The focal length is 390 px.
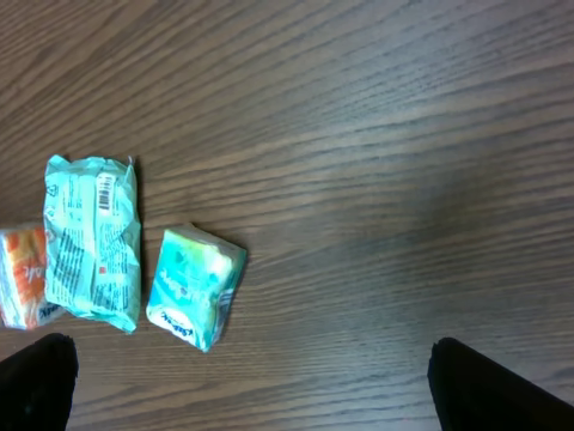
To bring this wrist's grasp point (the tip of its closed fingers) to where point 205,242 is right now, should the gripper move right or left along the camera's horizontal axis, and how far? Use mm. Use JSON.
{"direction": "left", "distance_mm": 47}

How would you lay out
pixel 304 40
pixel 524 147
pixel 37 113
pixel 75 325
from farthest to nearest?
pixel 75 325, pixel 37 113, pixel 304 40, pixel 524 147

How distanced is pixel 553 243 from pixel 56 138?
345 mm

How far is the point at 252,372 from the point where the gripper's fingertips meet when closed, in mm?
206

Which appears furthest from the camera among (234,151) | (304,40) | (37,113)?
(37,113)

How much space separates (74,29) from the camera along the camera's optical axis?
0.905ft

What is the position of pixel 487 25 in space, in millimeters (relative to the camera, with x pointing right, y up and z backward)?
(103, 98, -205)

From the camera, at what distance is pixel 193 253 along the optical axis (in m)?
0.247

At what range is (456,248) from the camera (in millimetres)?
228

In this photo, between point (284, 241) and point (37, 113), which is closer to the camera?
point (284, 241)

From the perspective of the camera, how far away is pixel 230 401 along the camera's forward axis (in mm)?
294

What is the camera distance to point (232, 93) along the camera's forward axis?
250 mm

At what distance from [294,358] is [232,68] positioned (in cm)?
19.9

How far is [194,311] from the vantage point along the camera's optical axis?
251 mm

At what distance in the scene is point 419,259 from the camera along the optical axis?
23.5cm

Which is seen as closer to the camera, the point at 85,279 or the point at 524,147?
the point at 524,147

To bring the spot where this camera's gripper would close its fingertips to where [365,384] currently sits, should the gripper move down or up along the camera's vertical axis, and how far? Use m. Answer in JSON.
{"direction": "down", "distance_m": 0.077}

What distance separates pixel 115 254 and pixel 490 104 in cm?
25.6

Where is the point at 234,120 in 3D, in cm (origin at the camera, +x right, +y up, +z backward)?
(-3.4, 6.2, -25.3)

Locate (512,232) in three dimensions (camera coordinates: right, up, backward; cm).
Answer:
(12.2, -0.9, -21.9)

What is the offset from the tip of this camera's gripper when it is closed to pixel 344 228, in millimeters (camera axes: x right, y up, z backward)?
(42, 27, -150)

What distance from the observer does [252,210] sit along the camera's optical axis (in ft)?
0.854

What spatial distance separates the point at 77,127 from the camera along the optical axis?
290 millimetres

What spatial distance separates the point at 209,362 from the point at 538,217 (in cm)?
23.6

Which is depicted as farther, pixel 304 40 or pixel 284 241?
pixel 284 241

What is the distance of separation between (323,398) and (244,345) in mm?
65

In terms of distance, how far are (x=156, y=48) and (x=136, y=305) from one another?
7.30 inches
